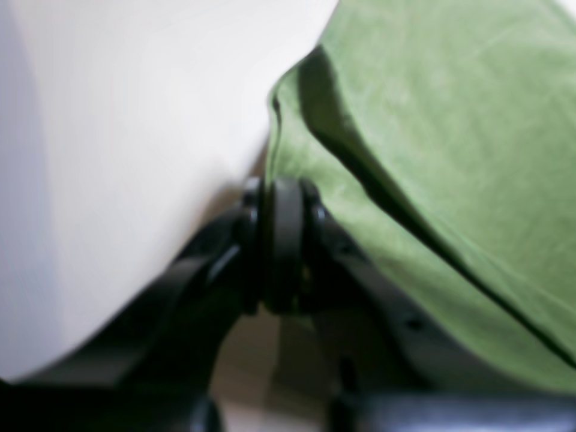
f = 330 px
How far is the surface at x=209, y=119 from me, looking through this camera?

Close to 0.219 m.

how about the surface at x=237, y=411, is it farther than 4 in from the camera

yes

